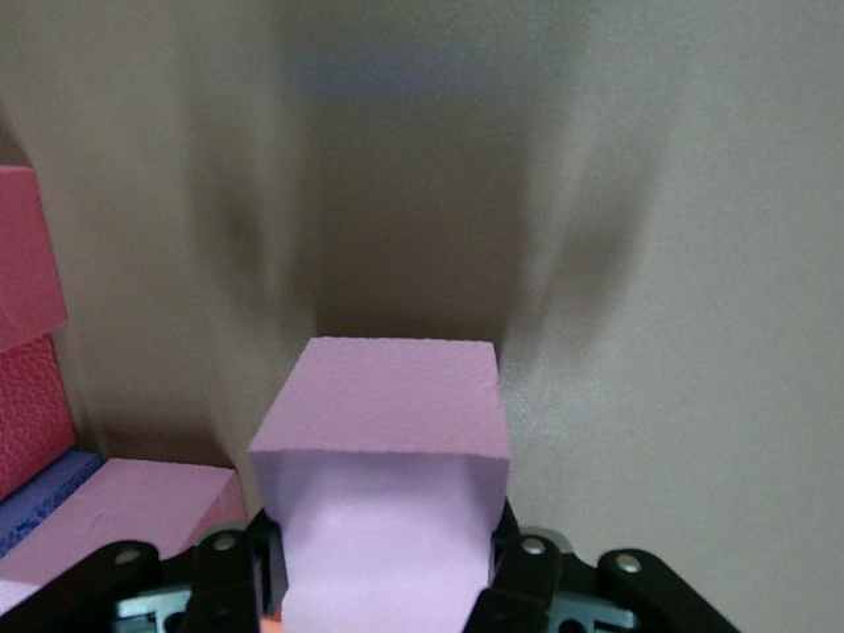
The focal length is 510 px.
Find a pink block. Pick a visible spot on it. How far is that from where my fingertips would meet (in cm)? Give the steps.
Where the fingertips would meet: pixel (394, 515), depth ≈ 16.4 cm
Pink block: pixel (33, 313), depth ≈ 18.4 cm
Ahead = object depth - fingertip depth = 18.4 - 16.4 = 2.0 cm
Right of the fingertips ≈ -13.2 cm
Down from the fingertips ≈ -6.5 cm
Total distance = √(ahead² + right² + down²) = √(2.0² + (-13.2)² + (-6.5)²) = 14.8 cm
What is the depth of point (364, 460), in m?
0.112
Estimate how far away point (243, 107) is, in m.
0.159
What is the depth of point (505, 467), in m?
0.112
